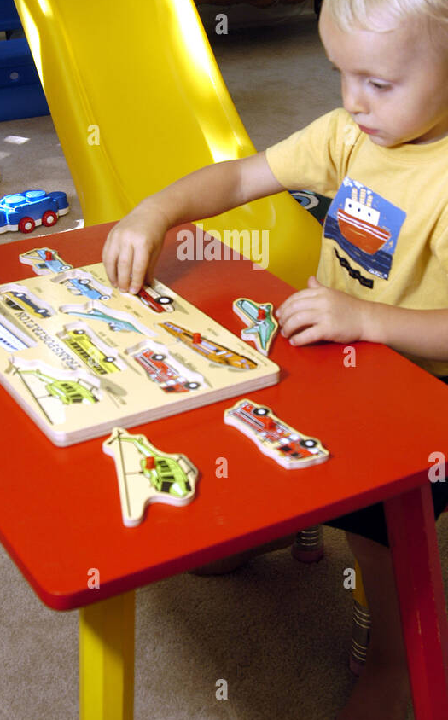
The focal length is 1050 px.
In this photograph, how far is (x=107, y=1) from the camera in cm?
195

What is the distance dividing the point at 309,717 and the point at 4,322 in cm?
55

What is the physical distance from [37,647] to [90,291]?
1.58 feet

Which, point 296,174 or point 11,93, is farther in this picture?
point 11,93

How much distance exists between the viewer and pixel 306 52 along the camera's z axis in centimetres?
373

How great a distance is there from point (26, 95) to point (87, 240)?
210 cm

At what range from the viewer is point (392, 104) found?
0.95m

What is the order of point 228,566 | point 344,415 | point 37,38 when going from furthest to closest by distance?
point 37,38 > point 228,566 > point 344,415

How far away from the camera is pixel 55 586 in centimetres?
65

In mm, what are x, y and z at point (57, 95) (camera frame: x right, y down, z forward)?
(-282, -449, 1748)

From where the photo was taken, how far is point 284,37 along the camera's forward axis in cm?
395

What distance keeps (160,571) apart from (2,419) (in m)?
0.22

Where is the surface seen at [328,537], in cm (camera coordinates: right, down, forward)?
(14, 24, 145)

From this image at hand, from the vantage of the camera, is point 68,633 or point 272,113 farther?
point 272,113

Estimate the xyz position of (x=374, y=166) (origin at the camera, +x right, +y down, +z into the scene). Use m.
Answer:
(0.15, -0.20, 1.05)

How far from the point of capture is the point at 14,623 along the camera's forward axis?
1.30 metres

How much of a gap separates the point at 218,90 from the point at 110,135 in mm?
226

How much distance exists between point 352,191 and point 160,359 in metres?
0.32

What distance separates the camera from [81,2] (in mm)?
1925

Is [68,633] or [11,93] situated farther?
[11,93]

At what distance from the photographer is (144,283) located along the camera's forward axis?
1.04m

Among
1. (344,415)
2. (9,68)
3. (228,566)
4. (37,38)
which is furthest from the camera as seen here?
(9,68)

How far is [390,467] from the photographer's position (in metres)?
0.76
